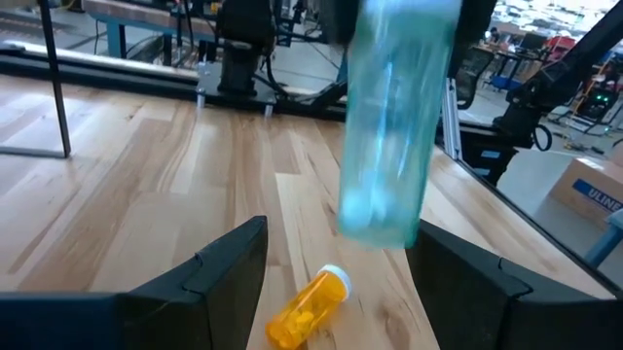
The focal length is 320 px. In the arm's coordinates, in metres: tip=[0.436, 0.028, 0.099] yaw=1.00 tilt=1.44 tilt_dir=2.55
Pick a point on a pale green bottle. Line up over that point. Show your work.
Pale green bottle: pixel (390, 126)
Going straight down, the gripper lands at: (342, 232)
Gap right in the picture: about 0.002 m
Gap up in the picture: about -0.011 m, ignoring height (the point only appears above the landing spot because of the viewpoint)
Picture right, in the arm's axes = (cos(yaw), sin(yaw)) = (cos(1.00), sin(1.00)) = (0.540, 0.841)
Picture up, in the arm's axes = (-sin(yaw), cos(yaw)) = (-0.841, 0.540)
Move = gap right * picture right + gap up * picture up = 0.002 * (0.540, 0.841) + (-0.011) * (-0.841, 0.540) = (0.010, -0.004) m
New position = tip + move = (0.436, 0.028) + (0.010, -0.004) = (0.446, 0.024) m
Distance to move = sqrt(0.010^2 + (-0.004)^2) = 0.011 m
Lined up already (within 0.02 m)? 0.011 < 0.02, so yes
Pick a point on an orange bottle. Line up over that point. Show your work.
Orange bottle: pixel (311, 310)
Going straight down, the gripper lands at: (342, 232)
Gap right in the picture: about 0.008 m, ignoring height (the point only appears left of the landing spot because of the viewpoint)
Gap up in the picture: about 0.053 m, ignoring height (the point only appears below the landing spot because of the viewpoint)
Picture right, in the arm's axes = (cos(yaw), sin(yaw)) = (cos(1.00), sin(1.00)) = (0.540, 0.841)
Picture up, in the arm's axes = (-sin(yaw), cos(yaw)) = (-0.841, 0.540)
Move = gap right * picture right + gap up * picture up = 0.008 * (0.540, 0.841) + 0.053 * (-0.841, 0.540) = (-0.040, 0.035) m
New position = tip + move = (0.436, 0.028) + (-0.040, 0.035) = (0.396, 0.063) m
Distance to move = sqrt((-0.040)^2 + 0.035^2) = 0.053 m
Lined up already (within 0.02 m)? 0.053 >= 0.02, so no
